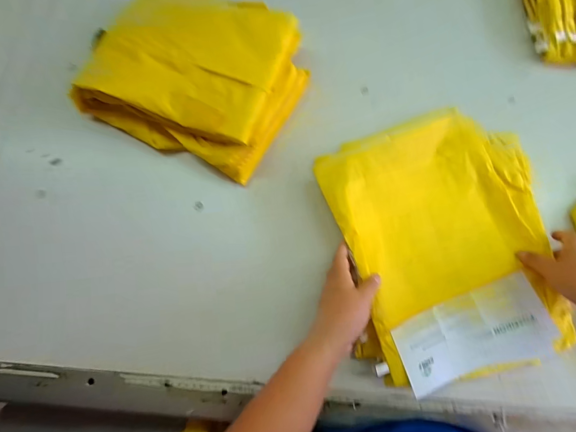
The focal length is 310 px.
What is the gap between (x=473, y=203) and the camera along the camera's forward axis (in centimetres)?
45.6

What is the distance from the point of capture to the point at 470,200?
45.7 cm

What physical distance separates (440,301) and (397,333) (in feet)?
0.25

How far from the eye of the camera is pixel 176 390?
1.443 ft

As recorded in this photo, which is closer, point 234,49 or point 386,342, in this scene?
point 386,342

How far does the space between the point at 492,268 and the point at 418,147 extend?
0.654 ft

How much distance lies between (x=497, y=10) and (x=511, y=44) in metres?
0.07

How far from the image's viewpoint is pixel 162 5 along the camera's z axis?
466 mm

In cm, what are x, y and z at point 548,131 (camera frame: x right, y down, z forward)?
(42.5, -13.9, 50.2)

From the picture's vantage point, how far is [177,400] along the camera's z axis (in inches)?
17.20

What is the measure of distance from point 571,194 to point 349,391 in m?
0.46

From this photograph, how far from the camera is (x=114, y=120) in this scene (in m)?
0.50

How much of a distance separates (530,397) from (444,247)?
23.3 cm

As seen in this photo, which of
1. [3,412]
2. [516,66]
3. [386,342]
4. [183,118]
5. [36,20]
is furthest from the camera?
[3,412]

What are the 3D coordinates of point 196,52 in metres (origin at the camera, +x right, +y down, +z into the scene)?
(-0.128, -0.231, 0.441)

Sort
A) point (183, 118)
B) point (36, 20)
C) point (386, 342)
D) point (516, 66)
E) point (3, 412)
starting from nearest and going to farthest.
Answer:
1. point (386, 342)
2. point (183, 118)
3. point (516, 66)
4. point (36, 20)
5. point (3, 412)

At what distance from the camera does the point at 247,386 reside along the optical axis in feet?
1.43

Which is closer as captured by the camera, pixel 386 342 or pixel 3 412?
pixel 386 342

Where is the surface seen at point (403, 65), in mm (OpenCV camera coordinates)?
(212, -277, 566)

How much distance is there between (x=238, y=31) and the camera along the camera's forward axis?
44.8 cm

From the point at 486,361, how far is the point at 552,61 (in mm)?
496

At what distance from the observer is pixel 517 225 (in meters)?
0.44

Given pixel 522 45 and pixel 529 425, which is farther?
pixel 522 45
